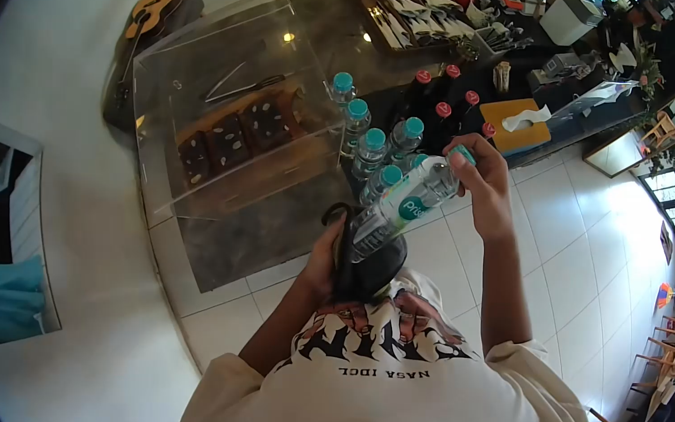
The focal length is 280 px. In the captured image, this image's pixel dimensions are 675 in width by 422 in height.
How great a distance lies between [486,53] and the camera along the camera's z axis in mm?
567

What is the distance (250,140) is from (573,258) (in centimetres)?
221.3

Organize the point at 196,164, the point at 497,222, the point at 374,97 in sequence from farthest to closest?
1. the point at 374,97
2. the point at 196,164
3. the point at 497,222

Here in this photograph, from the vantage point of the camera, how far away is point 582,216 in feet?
4.921

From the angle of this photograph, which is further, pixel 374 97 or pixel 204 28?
pixel 204 28

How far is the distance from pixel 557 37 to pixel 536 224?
4.306ft

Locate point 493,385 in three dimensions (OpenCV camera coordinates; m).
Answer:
(0.146, 0.170, 0.193)

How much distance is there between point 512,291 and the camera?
0.307 metres

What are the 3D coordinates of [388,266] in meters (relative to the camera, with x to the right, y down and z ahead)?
(0.067, 0.074, 0.358)

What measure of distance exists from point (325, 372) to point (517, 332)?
29.3cm

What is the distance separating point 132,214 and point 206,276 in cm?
131.3

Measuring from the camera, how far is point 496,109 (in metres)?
0.557

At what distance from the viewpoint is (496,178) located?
27.8cm

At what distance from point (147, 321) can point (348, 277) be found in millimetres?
1383

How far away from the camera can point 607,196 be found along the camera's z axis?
1520mm

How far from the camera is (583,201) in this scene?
153.8 cm

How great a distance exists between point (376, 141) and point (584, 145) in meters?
2.252

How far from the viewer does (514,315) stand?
312mm

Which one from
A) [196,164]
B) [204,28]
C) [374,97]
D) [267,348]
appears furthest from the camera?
[204,28]

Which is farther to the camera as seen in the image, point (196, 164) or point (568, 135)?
point (568, 135)

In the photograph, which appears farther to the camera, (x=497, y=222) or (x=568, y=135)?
(x=568, y=135)

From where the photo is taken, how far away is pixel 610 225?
4.884ft

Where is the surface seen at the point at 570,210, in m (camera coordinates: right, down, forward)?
(1.758, -0.018, 1.529)
